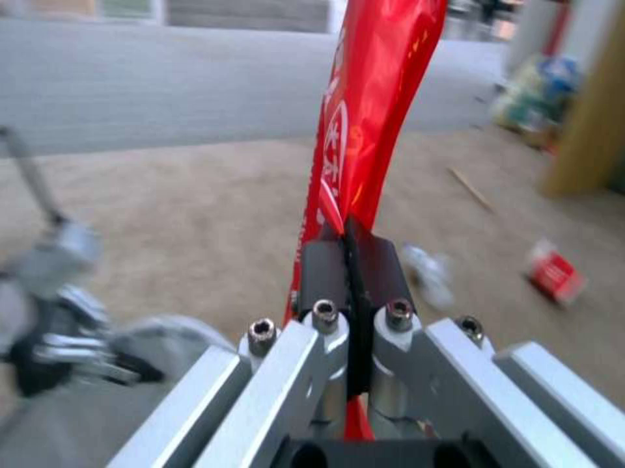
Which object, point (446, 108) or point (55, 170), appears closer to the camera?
point (55, 170)

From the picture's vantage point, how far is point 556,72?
1571mm

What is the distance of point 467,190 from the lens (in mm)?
1207

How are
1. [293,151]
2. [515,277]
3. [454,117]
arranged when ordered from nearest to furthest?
[515,277], [293,151], [454,117]

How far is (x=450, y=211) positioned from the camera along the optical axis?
108.7 centimetres

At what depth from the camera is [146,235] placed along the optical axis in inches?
33.94

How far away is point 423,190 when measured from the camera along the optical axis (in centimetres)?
117.2

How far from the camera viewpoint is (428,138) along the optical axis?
5.011ft

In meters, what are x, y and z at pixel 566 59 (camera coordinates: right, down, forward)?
(1.271, -0.649, 1.560)

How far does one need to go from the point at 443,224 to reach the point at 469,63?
2.370 m

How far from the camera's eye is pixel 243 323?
69.7 cm

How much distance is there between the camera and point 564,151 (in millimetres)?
1215

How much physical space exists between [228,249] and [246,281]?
11.4cm

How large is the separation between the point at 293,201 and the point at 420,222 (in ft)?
1.381

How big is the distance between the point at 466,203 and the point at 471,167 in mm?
277

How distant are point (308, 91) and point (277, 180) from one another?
921 mm

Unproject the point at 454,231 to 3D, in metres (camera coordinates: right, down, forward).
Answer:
(0.454, -0.002, 1.008)

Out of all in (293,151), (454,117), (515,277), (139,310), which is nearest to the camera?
(139,310)

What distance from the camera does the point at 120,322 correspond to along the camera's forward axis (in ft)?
2.176

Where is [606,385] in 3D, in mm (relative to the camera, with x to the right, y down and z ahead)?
(620, 245, 656)

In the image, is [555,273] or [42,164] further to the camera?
[42,164]

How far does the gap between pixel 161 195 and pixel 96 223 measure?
0.191 meters
